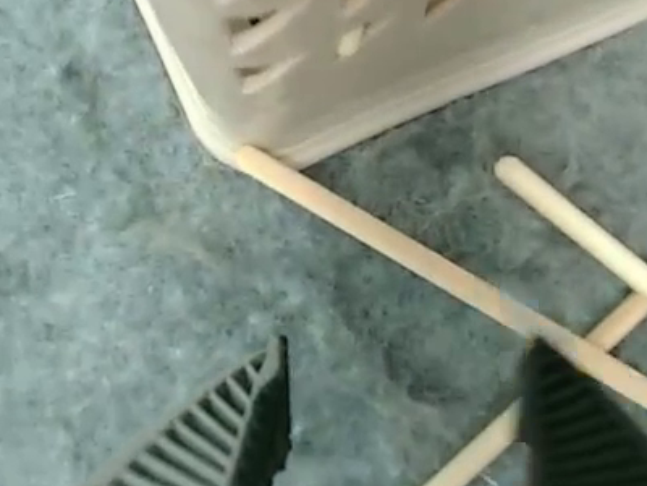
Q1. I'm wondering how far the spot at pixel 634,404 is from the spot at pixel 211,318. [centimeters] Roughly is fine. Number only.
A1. 9

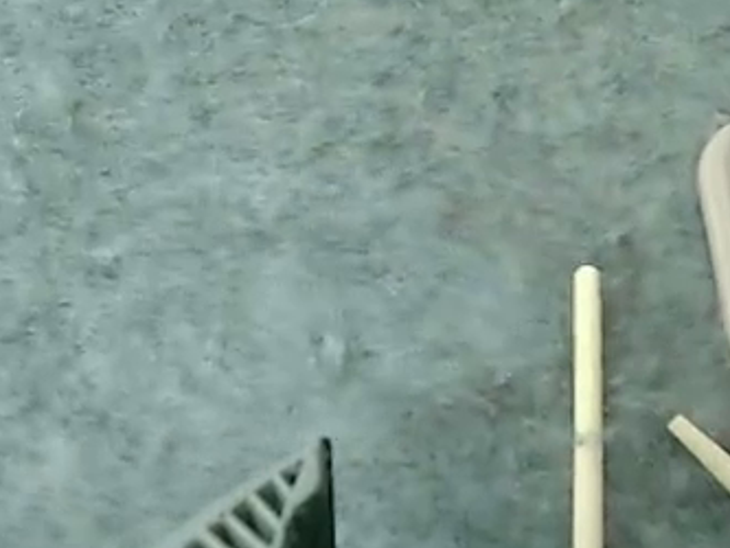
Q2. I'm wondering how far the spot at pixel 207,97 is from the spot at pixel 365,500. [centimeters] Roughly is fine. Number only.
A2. 10

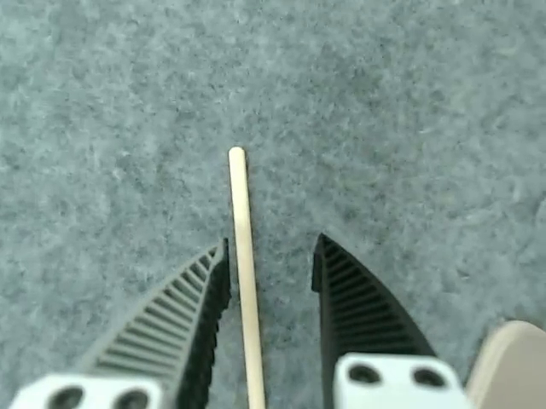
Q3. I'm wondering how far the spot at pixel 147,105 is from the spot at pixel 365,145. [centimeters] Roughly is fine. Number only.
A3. 9

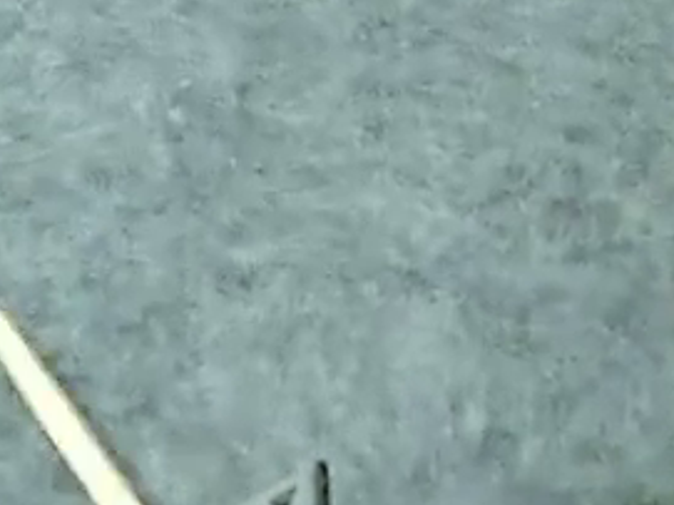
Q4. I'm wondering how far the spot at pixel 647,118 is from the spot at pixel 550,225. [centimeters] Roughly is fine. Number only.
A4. 4

